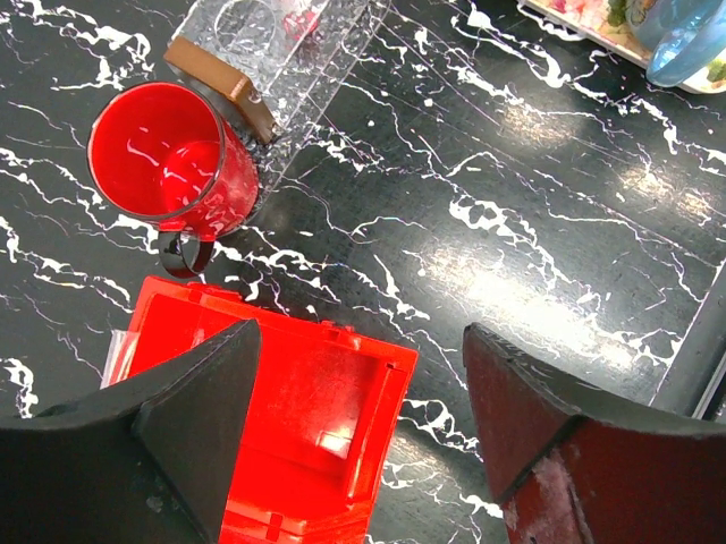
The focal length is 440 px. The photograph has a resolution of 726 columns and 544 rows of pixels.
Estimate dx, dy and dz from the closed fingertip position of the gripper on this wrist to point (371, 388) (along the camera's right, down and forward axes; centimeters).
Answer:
(0.7, 5.9, 16.1)

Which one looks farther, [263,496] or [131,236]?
[131,236]

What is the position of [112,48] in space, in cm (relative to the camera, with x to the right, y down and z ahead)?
(-21.4, -19.4, 37.1)

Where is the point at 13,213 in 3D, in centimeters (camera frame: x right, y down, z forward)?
(-29.4, -5.2, 36.5)

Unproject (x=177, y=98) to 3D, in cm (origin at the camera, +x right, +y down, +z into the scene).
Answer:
(-12.0, -11.5, 28.2)

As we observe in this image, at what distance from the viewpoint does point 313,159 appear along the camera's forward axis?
354 millimetres

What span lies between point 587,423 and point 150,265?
1.166 ft

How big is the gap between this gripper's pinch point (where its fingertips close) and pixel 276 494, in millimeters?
179

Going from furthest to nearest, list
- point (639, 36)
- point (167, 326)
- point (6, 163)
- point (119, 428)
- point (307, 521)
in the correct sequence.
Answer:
point (6, 163) → point (639, 36) → point (167, 326) → point (307, 521) → point (119, 428)

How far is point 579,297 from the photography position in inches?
13.20

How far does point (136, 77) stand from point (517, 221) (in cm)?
33.6

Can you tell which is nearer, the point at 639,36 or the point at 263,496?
the point at 263,496

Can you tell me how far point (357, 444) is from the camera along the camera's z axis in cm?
30.4

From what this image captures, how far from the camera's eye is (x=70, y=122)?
36.8 cm

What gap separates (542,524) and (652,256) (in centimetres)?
31.9

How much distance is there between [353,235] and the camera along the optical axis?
348 mm

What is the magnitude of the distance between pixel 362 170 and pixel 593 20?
8.57 inches

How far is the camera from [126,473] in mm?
67

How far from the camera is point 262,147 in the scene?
35.4 cm

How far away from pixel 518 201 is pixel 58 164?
1.242 ft

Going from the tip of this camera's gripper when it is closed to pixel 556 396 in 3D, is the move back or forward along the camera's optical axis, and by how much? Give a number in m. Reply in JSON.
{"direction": "back", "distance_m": 0.064}

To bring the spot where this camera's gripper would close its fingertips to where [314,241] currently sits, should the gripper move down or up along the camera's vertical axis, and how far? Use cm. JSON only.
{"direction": "up", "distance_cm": 4.6}

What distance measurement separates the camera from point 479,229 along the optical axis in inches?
13.51

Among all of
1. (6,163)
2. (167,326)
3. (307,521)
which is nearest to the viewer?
(307,521)

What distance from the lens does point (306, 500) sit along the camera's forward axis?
27.8 cm

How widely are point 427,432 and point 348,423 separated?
6.0cm
